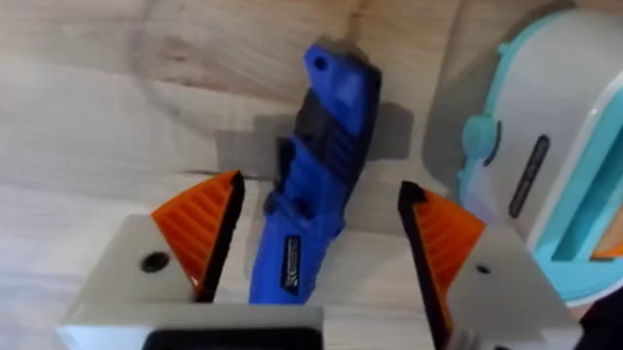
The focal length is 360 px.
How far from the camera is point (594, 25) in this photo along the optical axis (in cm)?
15.6

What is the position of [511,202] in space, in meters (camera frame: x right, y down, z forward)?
(0.096, 0.016, 0.175)

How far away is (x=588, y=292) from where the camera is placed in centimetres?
18.1

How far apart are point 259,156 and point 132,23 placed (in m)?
0.105

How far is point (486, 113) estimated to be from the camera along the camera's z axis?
0.206 meters

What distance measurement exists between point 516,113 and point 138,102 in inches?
8.43

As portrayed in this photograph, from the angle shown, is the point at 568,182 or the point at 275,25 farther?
the point at 275,25

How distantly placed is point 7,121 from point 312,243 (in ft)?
0.677

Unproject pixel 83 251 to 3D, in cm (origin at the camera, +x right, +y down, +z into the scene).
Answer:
(-17.9, 6.3, 27.4)

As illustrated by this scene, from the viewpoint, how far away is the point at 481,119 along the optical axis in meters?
0.199

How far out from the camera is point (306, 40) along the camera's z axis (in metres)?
0.206

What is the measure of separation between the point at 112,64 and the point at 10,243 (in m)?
0.172

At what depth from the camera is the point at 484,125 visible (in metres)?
0.195

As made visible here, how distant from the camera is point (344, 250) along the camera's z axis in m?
0.283

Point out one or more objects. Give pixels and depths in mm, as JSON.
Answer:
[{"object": "blue handle", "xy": [313, 194], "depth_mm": 212}]

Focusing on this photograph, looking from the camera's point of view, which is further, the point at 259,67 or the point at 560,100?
the point at 259,67

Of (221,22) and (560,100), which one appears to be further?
(221,22)

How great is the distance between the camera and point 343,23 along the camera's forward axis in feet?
0.663
